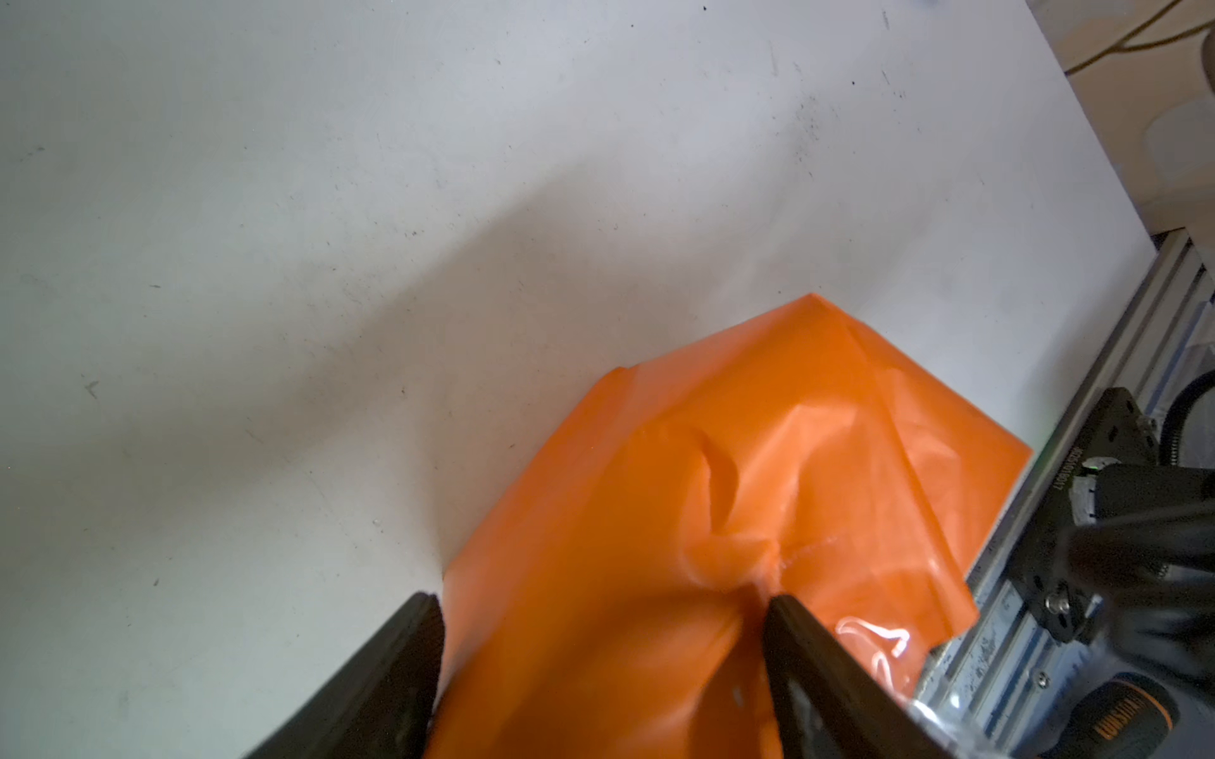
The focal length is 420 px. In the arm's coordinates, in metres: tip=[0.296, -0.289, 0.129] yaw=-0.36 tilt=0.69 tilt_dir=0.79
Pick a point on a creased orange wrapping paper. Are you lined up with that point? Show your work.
Creased orange wrapping paper: pixel (761, 465)
Going straight down, the gripper lands at: (605, 618)
Error right in the image ≈ 0.029 m
Error up in the image ≈ 0.032 m
Image right, in the arm's axes = (cos(yaw), sin(yaw)) = (cos(-0.36), sin(-0.36)) = (0.936, -0.352)
Image up, in the arm's axes = (-sin(yaw), cos(yaw)) = (0.352, 0.936)
Move = error right × image right + error up × image up = 0.029 × (0.936, -0.352) + 0.032 × (0.352, 0.936) = (0.038, 0.020) m
New position = tip + move = (0.296, -0.289) + (0.038, 0.020) = (0.334, -0.269) m
Distance to move = √(0.038² + 0.020²) = 0.043 m
Lined up (within 0.02 m)? 0.043 ≥ 0.02, so no
